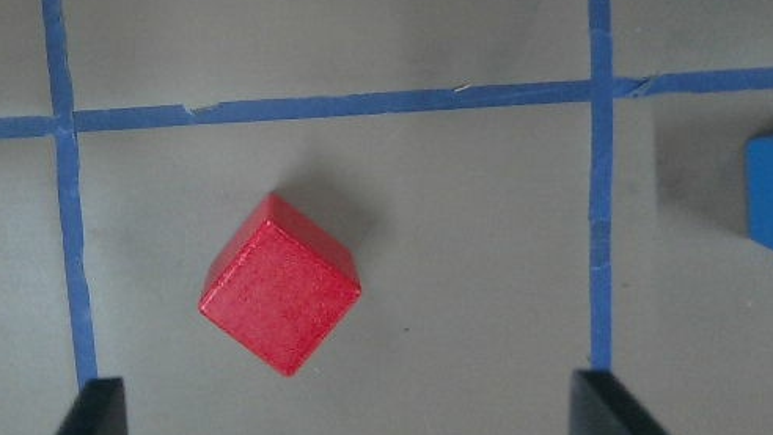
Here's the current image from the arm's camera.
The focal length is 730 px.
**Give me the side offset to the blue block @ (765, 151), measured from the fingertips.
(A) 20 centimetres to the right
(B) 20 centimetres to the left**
(A)

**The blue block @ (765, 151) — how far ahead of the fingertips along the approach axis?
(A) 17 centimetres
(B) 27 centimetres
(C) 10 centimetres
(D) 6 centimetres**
(A)

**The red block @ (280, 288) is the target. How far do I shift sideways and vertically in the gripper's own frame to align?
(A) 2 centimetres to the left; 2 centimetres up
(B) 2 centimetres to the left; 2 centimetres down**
(B)

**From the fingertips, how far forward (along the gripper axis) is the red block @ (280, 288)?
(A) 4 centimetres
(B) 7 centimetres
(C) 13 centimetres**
(C)

